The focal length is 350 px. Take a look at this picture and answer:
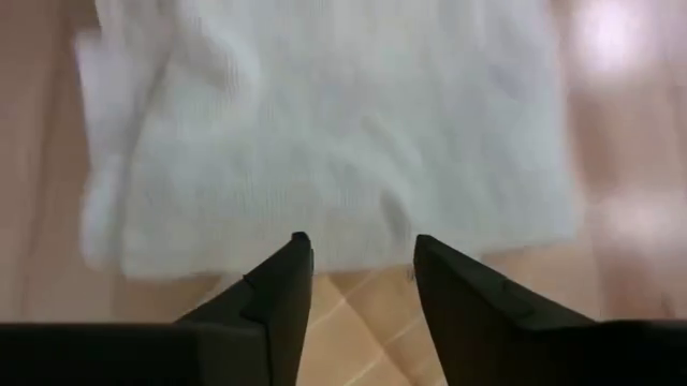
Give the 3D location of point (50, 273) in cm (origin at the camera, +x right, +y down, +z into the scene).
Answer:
(-14.8, 4.1, 17.5)

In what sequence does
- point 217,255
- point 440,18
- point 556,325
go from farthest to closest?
point 440,18 → point 217,255 → point 556,325

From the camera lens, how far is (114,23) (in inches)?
7.91

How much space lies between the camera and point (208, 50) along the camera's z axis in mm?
206

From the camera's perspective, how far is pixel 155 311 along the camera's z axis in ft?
0.584

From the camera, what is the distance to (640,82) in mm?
244

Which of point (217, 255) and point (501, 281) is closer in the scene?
point (501, 281)

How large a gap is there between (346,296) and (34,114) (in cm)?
19.6

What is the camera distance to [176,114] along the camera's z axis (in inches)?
7.75

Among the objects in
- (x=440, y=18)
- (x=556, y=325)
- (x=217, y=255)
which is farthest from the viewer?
(x=440, y=18)

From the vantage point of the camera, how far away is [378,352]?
0.188 m

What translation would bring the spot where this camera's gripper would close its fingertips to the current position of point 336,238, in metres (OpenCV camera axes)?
(-0.014, 0.007, 0.086)

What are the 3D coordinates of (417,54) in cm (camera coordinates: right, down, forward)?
(4.8, -8.9, 22.2)

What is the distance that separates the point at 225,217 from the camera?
19.0cm

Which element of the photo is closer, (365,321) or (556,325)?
(556,325)

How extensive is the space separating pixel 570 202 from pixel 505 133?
60 millimetres

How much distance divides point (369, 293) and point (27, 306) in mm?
172

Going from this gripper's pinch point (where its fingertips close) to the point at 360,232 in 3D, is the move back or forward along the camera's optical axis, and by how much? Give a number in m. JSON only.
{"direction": "forward", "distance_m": 0.088}

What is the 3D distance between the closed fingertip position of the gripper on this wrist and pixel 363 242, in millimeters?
87

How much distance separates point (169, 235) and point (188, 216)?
0.046 feet

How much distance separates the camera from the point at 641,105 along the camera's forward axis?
0.241m

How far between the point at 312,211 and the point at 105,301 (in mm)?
115

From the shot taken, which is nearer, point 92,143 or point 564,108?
point 92,143

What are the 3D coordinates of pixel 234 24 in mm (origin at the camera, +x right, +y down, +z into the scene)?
(-66, -103, 211)

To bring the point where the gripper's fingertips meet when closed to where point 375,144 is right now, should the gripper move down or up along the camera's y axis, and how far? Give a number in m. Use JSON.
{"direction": "up", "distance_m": 0.048}

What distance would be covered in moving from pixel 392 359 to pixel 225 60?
0.640ft

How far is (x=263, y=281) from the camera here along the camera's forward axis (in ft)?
0.240
